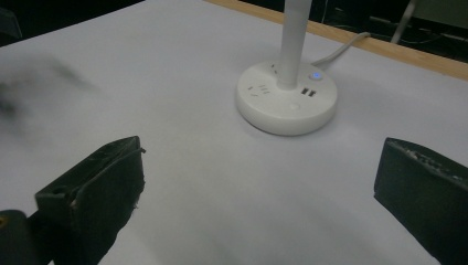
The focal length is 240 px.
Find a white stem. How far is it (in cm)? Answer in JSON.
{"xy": [291, 31], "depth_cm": 22.7}
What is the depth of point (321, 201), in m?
0.211
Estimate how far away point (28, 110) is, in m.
0.302
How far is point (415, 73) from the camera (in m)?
0.345
